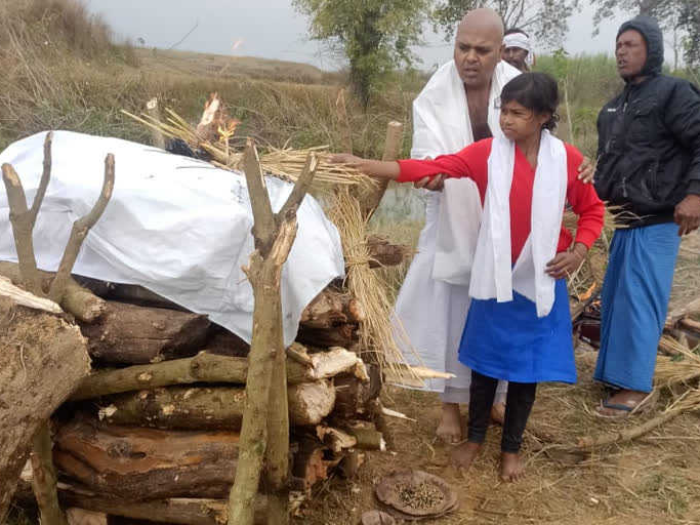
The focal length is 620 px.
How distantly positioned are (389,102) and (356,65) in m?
2.91

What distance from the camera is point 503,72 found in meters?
3.06

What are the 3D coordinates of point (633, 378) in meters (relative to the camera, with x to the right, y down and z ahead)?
(1.62, 0.66, 3.55)

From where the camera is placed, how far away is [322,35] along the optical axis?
1732 cm

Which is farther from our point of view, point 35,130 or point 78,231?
point 35,130

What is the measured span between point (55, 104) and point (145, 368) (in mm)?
6428

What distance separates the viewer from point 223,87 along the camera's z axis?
1158cm

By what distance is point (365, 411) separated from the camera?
2.46 meters

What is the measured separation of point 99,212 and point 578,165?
196 centimetres

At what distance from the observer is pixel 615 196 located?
3515mm

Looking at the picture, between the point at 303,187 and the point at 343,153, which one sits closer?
the point at 303,187

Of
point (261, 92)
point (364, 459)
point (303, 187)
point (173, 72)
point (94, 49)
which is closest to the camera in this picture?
point (303, 187)

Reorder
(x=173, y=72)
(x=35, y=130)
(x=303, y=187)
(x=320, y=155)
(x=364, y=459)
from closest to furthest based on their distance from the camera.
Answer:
(x=303, y=187) → (x=320, y=155) → (x=364, y=459) → (x=35, y=130) → (x=173, y=72)

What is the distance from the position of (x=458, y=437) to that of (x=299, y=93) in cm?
919

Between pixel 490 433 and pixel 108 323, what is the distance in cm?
217

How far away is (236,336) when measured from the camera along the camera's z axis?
231 cm

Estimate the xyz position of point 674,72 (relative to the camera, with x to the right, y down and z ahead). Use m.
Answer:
(5.72, -3.35, 10.92)

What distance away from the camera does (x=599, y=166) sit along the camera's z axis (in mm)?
3663

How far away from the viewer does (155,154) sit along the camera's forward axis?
2608mm

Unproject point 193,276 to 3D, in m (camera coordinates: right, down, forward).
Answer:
(-0.55, 0.05, 2.19)

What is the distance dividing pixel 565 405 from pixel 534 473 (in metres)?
0.85

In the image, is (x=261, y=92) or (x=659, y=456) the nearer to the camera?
(x=659, y=456)

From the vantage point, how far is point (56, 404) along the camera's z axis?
1827mm
